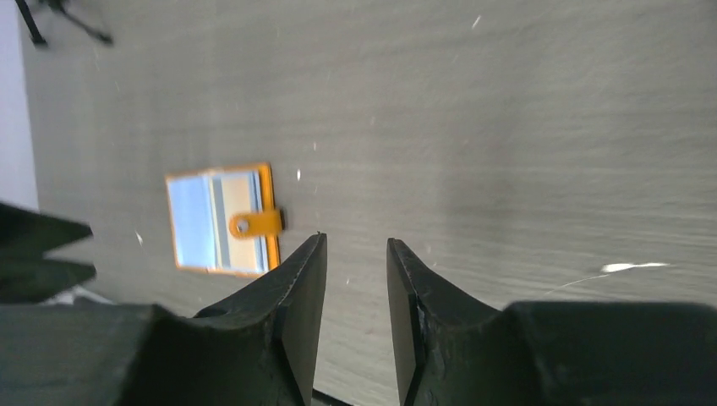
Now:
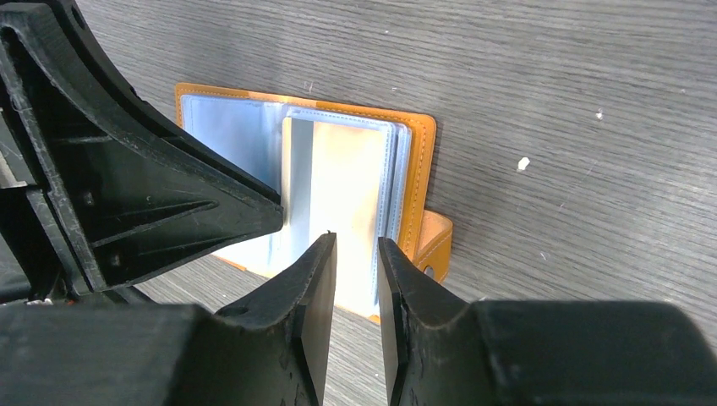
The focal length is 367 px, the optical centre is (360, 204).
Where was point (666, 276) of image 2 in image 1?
[356, 206]
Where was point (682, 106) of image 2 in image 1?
[335, 134]
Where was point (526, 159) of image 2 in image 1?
[298, 172]
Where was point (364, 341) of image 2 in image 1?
hidden
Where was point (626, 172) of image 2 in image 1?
[329, 165]
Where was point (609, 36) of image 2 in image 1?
[307, 115]
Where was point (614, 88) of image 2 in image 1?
[315, 134]
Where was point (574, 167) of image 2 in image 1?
[314, 170]
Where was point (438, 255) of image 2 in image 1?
[274, 226]
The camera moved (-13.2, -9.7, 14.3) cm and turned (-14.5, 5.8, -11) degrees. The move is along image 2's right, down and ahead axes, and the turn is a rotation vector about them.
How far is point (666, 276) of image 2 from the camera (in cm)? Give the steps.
Match in image 1: (356, 206)
Lens distortion: small
Without the rotation = (356, 206) rotated by (14.5, -5.8, 11) degrees = (327, 107)
Shift in x = 327 - 666 = -339 px
Pixels from centre = 327 - 360 = -33 px
Depth = (focal length × move right - pixels from centre × move ahead) / shift = (367 × (-13.2) - (-33) × 14.3) / (-339) = (-4844.4 - (-471.9)) / (-339) = -4372.5 / (-339) = 12.9 cm
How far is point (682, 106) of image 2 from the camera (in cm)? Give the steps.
Match in image 1: (335, 134)
Lens distortion: small
Without the rotation = (335, 134) rotated by (14.5, -5.8, 11) degrees = (318, 22)
Shift in x = 318 - 682 = -364 px
Pixels from centre = 318 - 360 = -42 px
Depth = (focal length × move right - pixels from centre × move ahead) / shift = (367 × (-13.2) - (-42) × 14.3) / (-364) = (-4844.4 - (-600.6)) / (-364) = -4243.8 / (-364) = 11.7 cm
